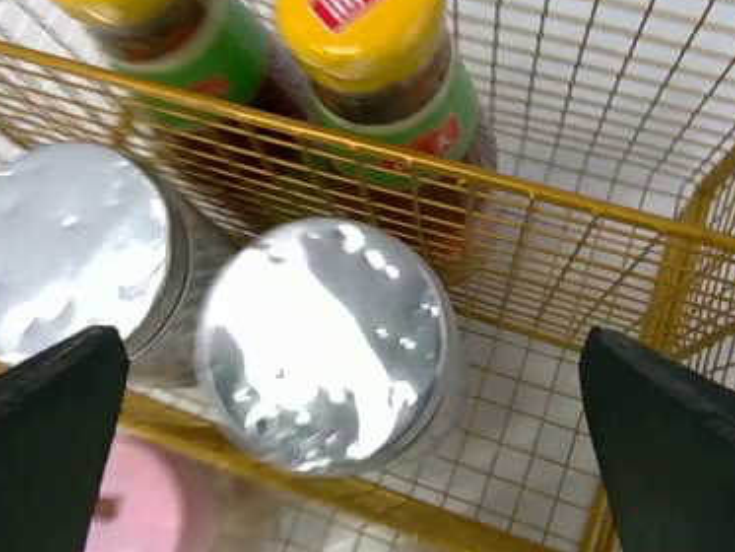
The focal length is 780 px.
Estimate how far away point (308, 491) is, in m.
0.196
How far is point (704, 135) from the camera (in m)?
0.352
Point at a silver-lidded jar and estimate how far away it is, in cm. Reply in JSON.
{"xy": [330, 357], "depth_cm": 17.3}
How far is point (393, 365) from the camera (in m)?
0.171
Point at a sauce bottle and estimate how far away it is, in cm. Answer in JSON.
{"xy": [361, 2], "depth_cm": 14.5}
